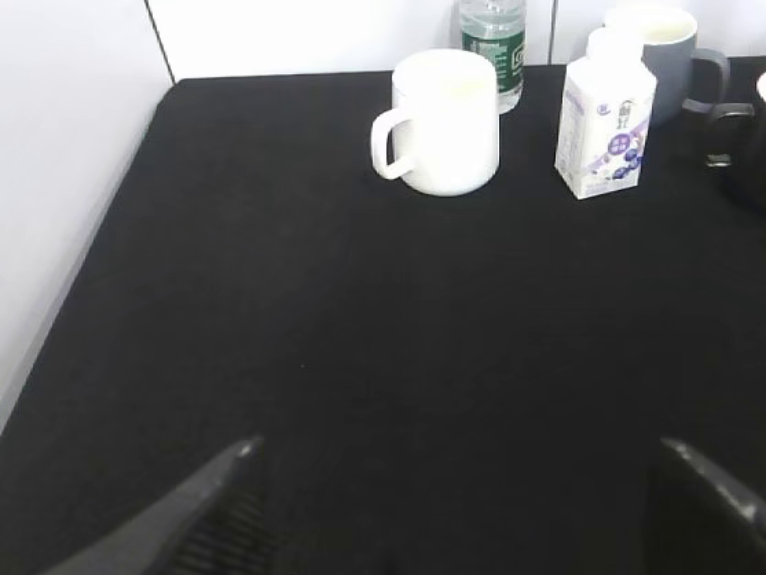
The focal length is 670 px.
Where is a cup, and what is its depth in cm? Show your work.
Pixel: (442, 120)
Opposite edges: (435, 50), (435, 194)
Span in pixels = 194 − 50 = 144 px
Physical span ≈ 11.4 cm
Depth = focal length × physical span ÷ span in pixels = 670 × 11.4 ÷ 144 = 53.0 cm
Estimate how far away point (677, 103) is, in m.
0.598
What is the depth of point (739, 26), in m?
0.683
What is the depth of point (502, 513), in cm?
36.1
